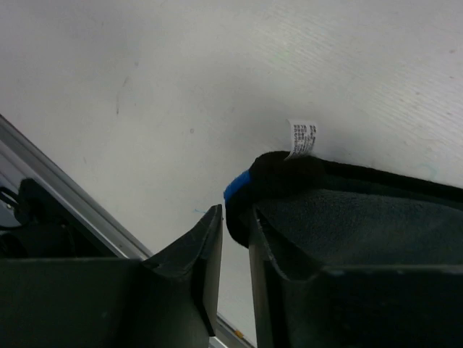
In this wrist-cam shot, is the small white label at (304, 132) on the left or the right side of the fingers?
Easy: right.

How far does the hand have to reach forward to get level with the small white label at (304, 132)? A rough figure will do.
Approx. 9 cm.

